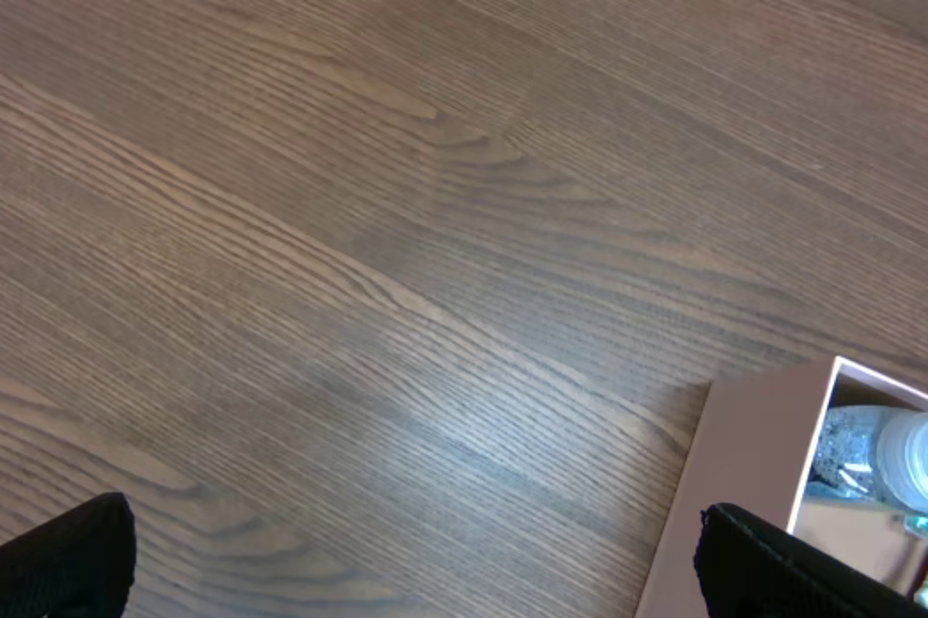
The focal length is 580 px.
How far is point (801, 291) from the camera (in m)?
0.389
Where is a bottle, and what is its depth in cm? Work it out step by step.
Location: (898, 457)
Endpoints: (894, 507), (910, 411)
Span in the image = sqrt((910 - 894)^2 + (507 - 411)^2) = 97 px
True span: about 4.2 cm
Distance = focal length * true span / span in the image = 580 * 4.2 / 97 = 25.1 cm
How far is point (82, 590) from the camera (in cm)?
8.1
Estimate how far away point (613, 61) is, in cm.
41.9
